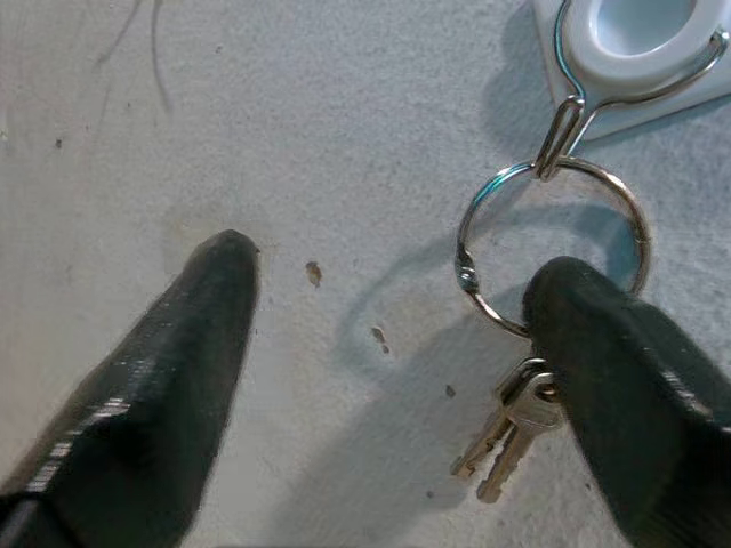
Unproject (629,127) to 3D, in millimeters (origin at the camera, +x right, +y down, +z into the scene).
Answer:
(56, -30, 101)

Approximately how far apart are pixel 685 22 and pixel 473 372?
8.9 centimetres

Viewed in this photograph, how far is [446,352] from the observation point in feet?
0.43

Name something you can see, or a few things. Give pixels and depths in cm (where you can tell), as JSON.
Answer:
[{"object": "keys", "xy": [509, 434], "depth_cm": 11.9}, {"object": "key ring", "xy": [551, 246]}]

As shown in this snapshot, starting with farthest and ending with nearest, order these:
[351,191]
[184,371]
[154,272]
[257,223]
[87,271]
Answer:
[87,271], [154,272], [257,223], [351,191], [184,371]

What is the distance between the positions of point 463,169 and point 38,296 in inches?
13.02

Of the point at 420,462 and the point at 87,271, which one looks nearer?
the point at 420,462

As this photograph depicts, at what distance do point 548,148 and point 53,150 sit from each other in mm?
316

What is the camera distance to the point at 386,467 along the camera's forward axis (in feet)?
0.48

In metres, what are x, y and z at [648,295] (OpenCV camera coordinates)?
(0.059, 0.006, 0.100)

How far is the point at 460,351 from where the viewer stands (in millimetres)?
128

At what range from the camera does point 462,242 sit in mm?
126

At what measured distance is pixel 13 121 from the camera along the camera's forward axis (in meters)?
0.34

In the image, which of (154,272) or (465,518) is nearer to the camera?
(465,518)

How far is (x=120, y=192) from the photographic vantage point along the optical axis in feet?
0.81

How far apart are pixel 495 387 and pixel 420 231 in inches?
1.86

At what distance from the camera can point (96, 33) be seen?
0.849ft

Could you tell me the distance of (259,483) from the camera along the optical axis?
0.18 m
